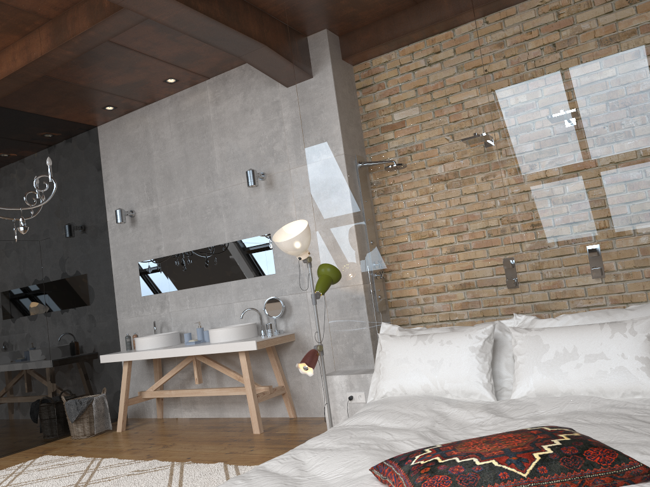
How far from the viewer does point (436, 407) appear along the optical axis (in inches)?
112

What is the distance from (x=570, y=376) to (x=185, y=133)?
445 cm

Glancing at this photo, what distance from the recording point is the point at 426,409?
2.82 meters

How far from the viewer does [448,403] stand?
2847 mm

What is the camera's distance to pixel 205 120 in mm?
5684

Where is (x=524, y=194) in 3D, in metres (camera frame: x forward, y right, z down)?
(3.45, 1.22, -0.30)

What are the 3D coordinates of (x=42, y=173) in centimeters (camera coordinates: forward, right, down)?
(590, -296, -73)

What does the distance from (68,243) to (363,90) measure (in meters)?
3.77

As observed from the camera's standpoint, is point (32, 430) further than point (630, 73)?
Yes

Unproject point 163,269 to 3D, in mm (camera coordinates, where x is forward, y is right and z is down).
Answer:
(5983, -1717, 273)

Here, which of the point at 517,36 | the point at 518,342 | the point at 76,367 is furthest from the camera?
the point at 76,367

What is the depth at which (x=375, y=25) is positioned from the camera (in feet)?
13.1

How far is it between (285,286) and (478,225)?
2118 mm

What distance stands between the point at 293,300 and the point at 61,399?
2.65 metres

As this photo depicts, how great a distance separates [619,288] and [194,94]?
4346mm

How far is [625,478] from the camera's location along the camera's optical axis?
1.59m

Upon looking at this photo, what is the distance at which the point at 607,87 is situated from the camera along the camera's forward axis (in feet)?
10.5

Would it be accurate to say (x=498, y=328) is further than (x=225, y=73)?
No

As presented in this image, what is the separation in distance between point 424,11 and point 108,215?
432 cm

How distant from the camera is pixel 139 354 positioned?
535 cm

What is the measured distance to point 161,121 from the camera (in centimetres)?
602

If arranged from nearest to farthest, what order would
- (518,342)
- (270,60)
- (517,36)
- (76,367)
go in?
(518,342)
(517,36)
(270,60)
(76,367)

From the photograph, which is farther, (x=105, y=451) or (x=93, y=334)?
(x=93, y=334)
